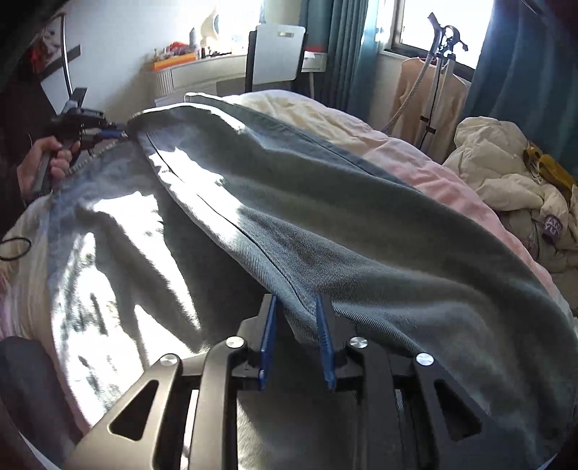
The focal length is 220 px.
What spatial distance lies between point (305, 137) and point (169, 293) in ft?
0.859

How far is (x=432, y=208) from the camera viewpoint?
185 mm

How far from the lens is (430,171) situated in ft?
0.918

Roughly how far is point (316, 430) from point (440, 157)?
4.115ft

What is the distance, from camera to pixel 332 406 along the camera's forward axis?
117 mm

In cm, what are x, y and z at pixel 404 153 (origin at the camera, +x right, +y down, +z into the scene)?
(17.7, -14.5, 30.3)

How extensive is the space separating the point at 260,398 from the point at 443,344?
0.138 meters

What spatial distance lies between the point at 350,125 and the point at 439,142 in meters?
0.861

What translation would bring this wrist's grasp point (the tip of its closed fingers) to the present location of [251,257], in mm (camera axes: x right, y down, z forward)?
(-31, -27, 24)

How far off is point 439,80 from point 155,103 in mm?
1346

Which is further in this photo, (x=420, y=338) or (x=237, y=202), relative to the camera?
(x=237, y=202)

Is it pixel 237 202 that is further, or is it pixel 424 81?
pixel 424 81

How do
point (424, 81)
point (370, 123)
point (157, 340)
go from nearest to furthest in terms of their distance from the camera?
point (157, 340)
point (424, 81)
point (370, 123)

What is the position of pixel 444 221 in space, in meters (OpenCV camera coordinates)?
(0.147, -0.022, 0.182)

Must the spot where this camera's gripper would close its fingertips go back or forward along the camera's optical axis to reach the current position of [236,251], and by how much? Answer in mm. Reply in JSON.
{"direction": "forward", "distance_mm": 29}

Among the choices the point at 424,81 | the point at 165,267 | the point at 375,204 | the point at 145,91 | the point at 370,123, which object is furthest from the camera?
the point at 370,123

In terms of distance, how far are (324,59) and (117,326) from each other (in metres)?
1.740

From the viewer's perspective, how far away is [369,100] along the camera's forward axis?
4.066 feet

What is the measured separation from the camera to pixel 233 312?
16.1cm

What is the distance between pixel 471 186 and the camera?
547 millimetres

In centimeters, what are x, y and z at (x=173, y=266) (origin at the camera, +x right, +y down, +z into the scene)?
(-10.9, 2.1, 18.0)

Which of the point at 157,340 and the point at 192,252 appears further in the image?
the point at 192,252

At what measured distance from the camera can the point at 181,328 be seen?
0.484 ft

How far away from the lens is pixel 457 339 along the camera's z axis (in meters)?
0.129

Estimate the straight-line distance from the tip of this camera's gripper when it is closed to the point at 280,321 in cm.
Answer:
2.8

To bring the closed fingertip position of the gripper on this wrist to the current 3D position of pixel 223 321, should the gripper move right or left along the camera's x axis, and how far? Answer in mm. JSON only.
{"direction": "left", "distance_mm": 55}

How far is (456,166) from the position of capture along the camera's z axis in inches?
23.28
